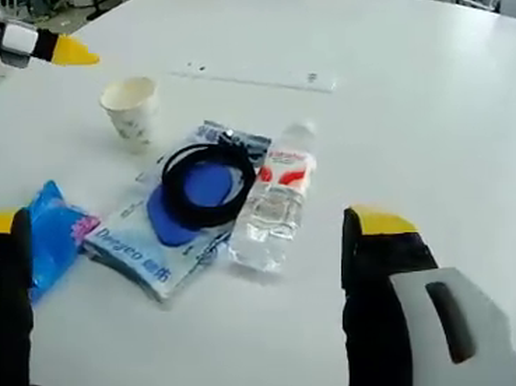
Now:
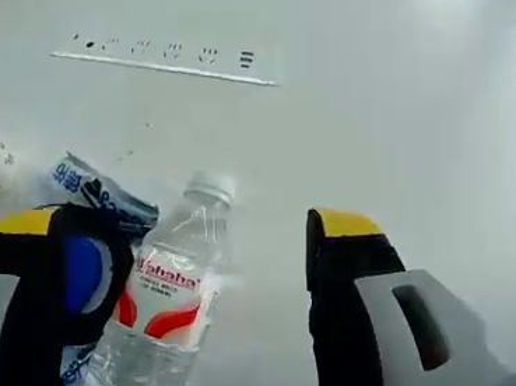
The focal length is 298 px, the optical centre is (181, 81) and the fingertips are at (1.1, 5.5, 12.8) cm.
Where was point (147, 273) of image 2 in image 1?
[276, 156]
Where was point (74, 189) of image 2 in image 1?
[213, 138]
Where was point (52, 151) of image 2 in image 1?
[187, 124]
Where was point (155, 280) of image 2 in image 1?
[281, 158]
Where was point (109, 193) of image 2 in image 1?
[239, 137]
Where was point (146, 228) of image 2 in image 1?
[265, 150]
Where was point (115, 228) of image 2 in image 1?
[244, 154]
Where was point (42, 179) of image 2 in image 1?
[186, 136]
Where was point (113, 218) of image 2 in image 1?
[243, 149]
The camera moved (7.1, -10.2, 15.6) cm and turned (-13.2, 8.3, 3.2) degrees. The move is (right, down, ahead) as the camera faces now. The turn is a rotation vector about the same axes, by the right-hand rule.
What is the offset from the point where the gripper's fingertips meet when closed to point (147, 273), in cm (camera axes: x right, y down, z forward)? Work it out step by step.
Same point in image 1: (276, 156)
Lens distortion: too large to triangulate
Depth by eye ≈ 13.7 cm
Right of the camera ≈ -1.9 cm
Down from the camera ≈ 10.5 cm
From the fingertips = (right, down, depth) − fingertips = (-1.9, 10.5, 13.7) − (1.1, 5.5, 12.8) = (-3.0, 5.0, 0.9) cm
Between the fingers? no
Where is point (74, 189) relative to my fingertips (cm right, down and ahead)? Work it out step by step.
Same point in image 1: (213, 138)
Lens distortion: too large to triangulate
Depth by eye ≈ 21.6 cm
Right of the camera ≈ -8.6 cm
Down from the camera ≈ 8.6 cm
From the fingertips = (right, down, depth) − fingertips = (-8.6, 8.6, 21.6) − (1.1, 5.5, 12.8) = (-9.7, 3.1, 8.8) cm
Between the fingers? no
